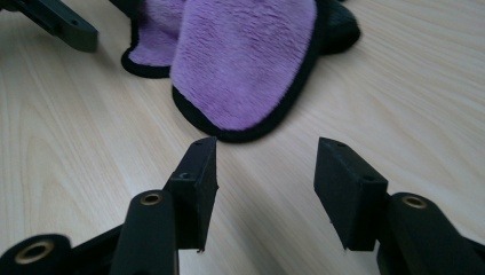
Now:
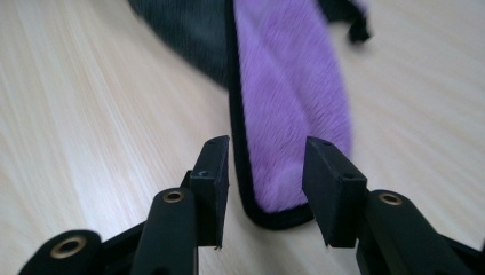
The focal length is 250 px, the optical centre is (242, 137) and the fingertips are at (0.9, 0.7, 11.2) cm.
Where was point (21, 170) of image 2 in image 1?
[71, 175]
